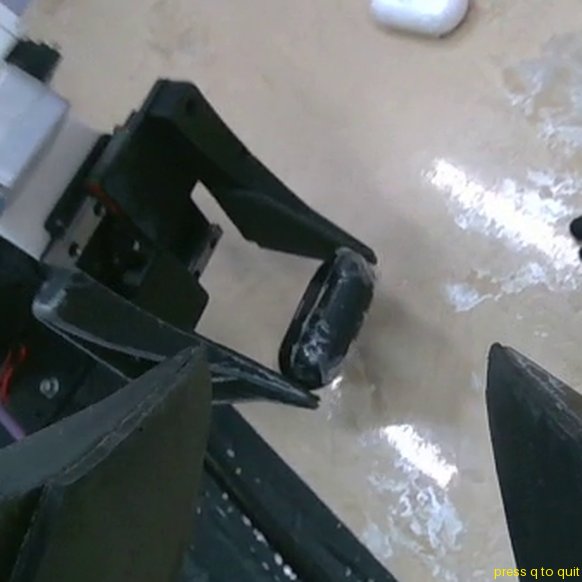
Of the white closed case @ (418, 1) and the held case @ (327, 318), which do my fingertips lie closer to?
Go with the held case.
